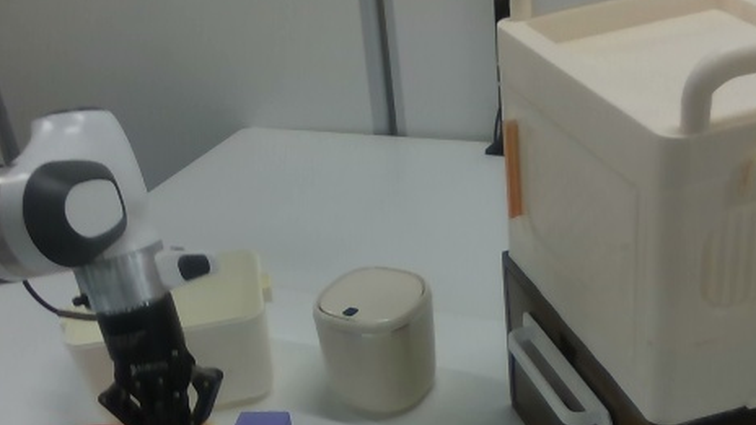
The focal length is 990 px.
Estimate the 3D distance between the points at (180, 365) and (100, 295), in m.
0.10
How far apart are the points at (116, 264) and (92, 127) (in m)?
0.12
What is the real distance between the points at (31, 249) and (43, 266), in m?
0.02
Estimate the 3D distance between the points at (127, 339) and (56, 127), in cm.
20.1
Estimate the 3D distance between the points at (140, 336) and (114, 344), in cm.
2.8
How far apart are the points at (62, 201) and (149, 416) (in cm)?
25.6
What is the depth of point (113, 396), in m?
0.99
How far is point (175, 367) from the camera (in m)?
0.96
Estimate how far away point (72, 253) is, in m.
0.82
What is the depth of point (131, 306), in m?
0.93
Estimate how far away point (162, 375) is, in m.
0.96
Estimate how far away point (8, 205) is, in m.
0.80
